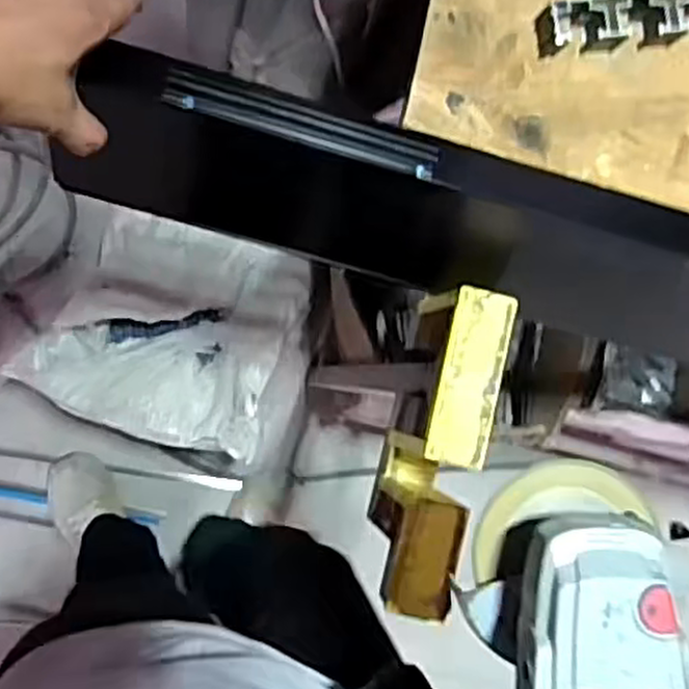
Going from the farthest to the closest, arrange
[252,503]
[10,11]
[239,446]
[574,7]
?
[252,503]
[239,446]
[574,7]
[10,11]

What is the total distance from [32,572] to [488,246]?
1.06 meters

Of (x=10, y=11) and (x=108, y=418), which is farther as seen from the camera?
(x=108, y=418)

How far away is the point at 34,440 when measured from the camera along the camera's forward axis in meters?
1.35

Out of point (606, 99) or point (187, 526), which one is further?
point (187, 526)

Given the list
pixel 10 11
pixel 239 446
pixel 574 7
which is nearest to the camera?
pixel 10 11

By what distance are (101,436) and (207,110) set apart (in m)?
0.97

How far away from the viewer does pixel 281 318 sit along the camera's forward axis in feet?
3.92

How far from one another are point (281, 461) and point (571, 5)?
3.278 ft

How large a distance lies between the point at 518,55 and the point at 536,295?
0.24 m

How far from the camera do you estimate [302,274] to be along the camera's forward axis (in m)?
1.23

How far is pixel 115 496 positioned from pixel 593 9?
111.0cm

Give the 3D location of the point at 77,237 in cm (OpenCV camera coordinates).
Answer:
(-48.1, -19.3, 140.7)

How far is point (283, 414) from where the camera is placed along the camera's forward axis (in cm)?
137.2

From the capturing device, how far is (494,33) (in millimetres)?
583

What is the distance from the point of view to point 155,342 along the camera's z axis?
119.8cm

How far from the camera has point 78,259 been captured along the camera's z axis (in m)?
1.40

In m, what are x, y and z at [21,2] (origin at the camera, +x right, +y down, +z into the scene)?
(-0.167, -0.176, 0.397)

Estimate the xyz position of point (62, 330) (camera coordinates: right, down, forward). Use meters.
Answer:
(-0.421, -0.021, 1.173)

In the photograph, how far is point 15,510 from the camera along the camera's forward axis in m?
1.35

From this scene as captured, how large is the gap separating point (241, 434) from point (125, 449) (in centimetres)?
35.7

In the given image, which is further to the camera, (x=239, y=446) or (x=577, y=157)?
(x=239, y=446)

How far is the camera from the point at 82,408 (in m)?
1.15
